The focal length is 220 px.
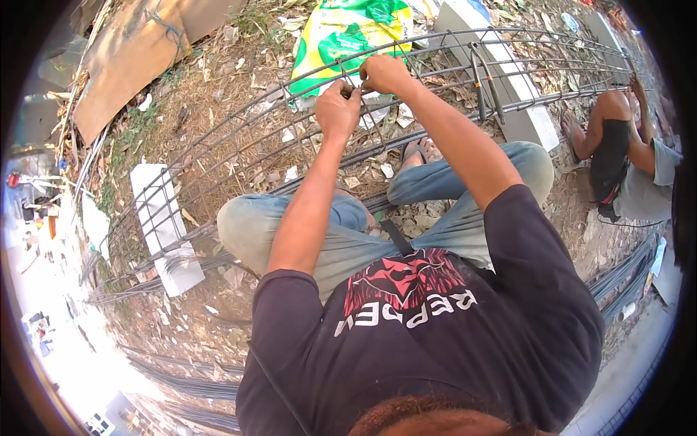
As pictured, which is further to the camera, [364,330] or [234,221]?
[234,221]

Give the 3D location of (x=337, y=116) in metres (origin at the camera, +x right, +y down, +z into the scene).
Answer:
(-0.018, -0.172, 0.367)

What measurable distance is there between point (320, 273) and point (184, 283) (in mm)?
712

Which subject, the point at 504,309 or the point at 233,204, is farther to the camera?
the point at 233,204

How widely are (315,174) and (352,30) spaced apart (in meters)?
0.669

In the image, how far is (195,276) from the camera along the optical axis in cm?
77.1

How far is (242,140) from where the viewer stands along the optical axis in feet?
2.475

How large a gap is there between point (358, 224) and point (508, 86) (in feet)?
2.090

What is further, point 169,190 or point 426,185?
point 169,190

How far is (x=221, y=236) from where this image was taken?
361mm

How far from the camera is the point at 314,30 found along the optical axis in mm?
603

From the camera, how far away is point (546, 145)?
0.460 meters

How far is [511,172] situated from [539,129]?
0.476 m

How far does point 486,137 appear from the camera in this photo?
0.820 ft

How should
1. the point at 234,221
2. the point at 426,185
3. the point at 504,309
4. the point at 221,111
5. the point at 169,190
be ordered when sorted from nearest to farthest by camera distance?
the point at 504,309 → the point at 234,221 → the point at 426,185 → the point at 221,111 → the point at 169,190

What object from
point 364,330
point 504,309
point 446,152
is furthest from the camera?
point 446,152

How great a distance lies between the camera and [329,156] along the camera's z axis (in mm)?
375

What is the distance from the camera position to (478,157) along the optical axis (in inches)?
10.12

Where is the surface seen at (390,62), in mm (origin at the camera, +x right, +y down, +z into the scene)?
(84, -301, 362)

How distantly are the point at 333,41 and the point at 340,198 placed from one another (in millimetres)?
577

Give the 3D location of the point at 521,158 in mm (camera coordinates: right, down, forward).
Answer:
(341, -111, 330)

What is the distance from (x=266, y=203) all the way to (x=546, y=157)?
1.831ft

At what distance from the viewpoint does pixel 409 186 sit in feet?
2.029
